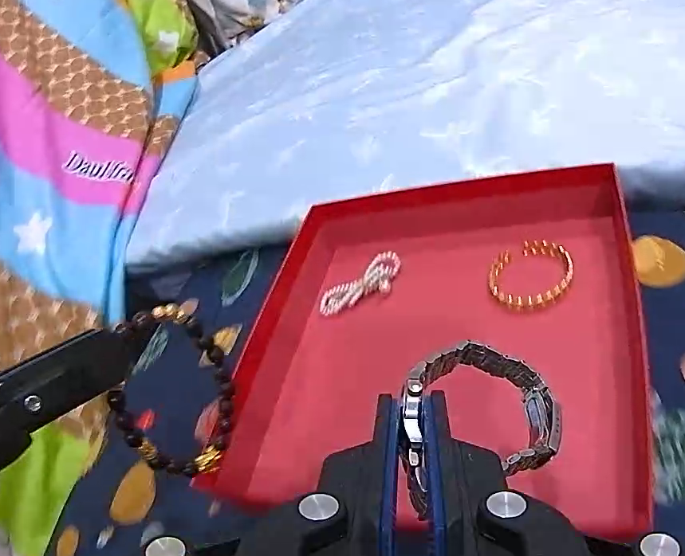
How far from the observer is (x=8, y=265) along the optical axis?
500 millimetres

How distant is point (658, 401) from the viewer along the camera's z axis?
0.221 metres

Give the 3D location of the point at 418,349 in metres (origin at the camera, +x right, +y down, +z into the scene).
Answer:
(0.050, 0.047, 0.322)

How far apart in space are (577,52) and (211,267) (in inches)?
17.85

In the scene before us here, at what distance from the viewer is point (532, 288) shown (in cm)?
31.2

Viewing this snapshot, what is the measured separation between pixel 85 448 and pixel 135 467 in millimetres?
134

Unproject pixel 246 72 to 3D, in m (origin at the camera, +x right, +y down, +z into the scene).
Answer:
(-0.180, -0.363, 0.818)

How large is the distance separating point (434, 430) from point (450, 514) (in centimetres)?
2.6

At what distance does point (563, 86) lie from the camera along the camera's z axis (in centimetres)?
40.7

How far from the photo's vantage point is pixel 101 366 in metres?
0.144

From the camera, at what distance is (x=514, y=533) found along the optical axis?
0.069 m

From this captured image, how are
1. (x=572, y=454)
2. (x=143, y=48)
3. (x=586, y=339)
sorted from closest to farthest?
(x=572, y=454) < (x=586, y=339) < (x=143, y=48)

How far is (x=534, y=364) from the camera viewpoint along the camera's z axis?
0.275 meters

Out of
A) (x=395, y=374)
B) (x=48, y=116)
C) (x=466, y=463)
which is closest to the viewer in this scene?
(x=466, y=463)

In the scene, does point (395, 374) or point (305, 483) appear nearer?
point (305, 483)

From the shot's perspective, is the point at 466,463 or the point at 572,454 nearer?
the point at 466,463

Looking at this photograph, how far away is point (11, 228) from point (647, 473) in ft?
2.205

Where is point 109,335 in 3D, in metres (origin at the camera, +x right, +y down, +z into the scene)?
(-0.077, 0.018, 0.149)

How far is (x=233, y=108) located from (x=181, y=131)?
0.101 metres

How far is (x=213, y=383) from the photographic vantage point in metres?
0.386

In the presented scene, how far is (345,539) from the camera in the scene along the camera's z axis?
74mm

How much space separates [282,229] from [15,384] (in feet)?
1.104

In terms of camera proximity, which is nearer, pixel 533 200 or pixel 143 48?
pixel 533 200
